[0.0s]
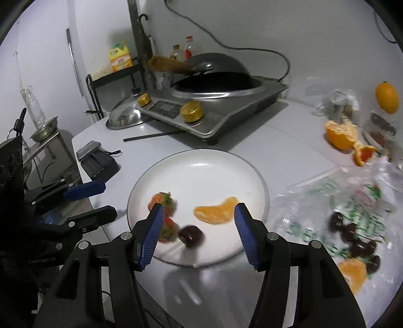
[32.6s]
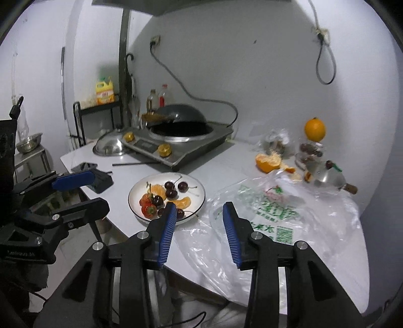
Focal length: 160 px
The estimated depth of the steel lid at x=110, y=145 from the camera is 65.4 centimetres.
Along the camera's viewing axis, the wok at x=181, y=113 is 63.9 centimetres out.
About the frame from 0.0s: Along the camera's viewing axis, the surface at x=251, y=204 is 18.7 centimetres out.
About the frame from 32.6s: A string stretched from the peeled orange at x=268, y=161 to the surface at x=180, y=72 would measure 72.1 centimetres.
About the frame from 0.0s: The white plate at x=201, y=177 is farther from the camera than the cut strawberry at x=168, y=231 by 8.6 centimetres.
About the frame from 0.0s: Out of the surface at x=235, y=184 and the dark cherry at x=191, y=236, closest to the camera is the dark cherry at x=191, y=236.
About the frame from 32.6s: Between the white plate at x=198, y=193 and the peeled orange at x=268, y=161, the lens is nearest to the white plate.
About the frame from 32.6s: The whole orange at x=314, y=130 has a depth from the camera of 45.7 centimetres.
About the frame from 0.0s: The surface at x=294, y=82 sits 45.0 centimetres from the camera.
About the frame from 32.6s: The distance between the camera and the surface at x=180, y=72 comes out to 81.4 centimetres.
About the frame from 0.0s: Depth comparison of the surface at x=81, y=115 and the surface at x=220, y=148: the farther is the surface at x=81, y=115.
